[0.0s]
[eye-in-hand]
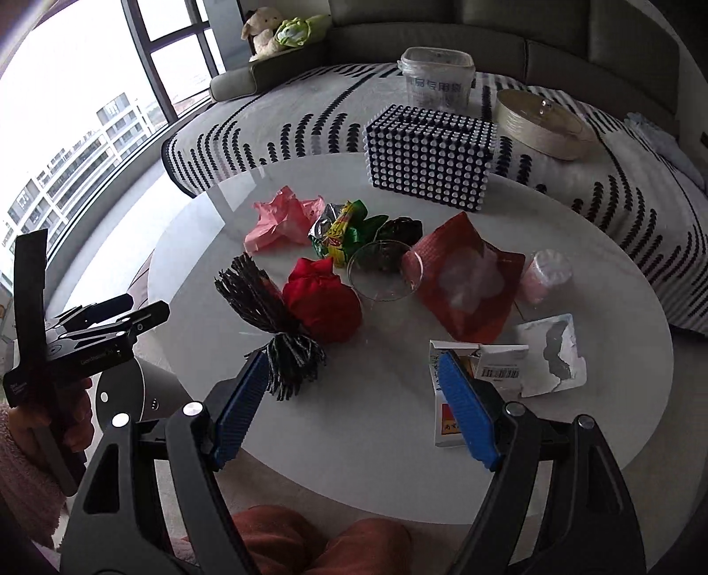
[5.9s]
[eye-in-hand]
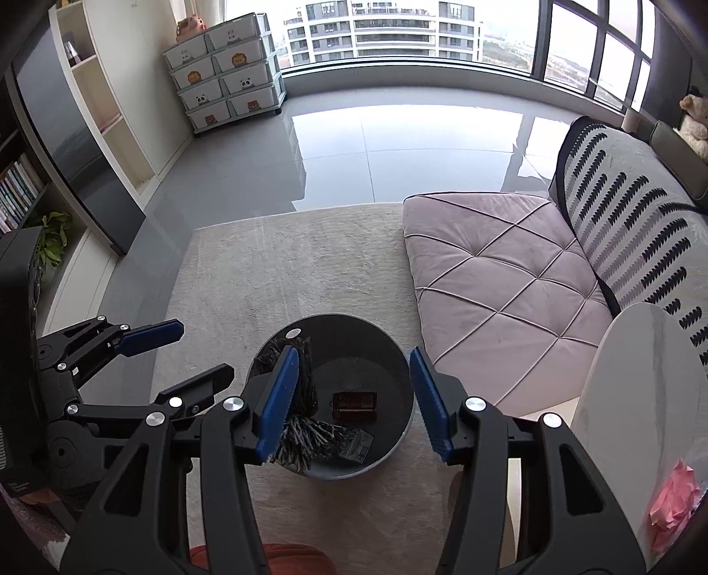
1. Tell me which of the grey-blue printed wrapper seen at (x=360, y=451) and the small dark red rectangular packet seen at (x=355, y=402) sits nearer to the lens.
the grey-blue printed wrapper
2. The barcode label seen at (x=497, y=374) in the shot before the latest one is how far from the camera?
21.0 cm
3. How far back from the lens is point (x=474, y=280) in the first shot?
26.1 cm
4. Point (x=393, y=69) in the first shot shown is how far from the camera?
77.0 cm
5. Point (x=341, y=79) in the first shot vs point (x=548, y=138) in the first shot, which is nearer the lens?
point (x=548, y=138) in the first shot
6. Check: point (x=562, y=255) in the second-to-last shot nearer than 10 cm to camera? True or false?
false
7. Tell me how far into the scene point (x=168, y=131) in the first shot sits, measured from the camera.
189.7 cm
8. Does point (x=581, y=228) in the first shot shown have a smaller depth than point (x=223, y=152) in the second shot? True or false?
true
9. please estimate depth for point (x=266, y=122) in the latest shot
144.2 cm
